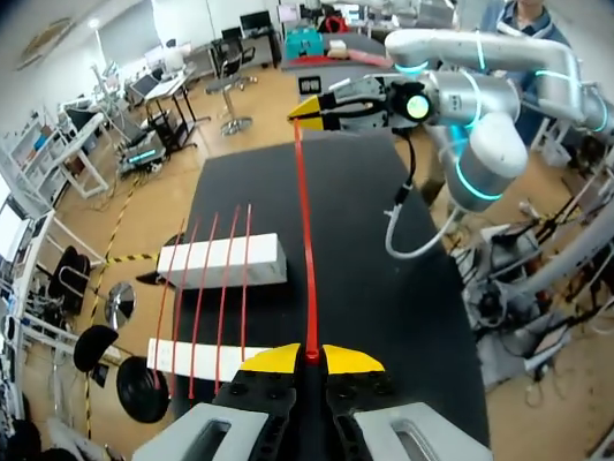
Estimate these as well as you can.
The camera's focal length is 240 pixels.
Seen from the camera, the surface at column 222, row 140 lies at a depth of 234cm.
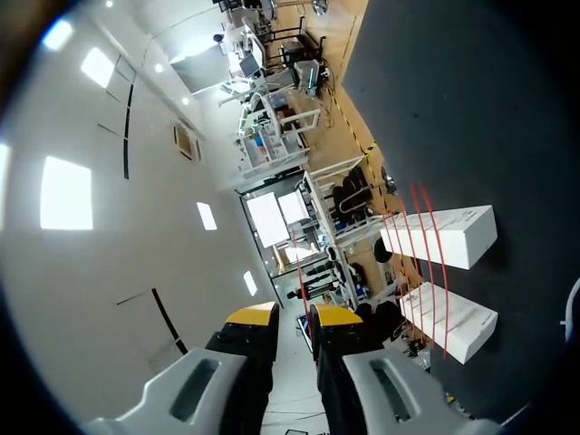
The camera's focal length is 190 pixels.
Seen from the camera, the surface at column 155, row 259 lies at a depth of 172cm.
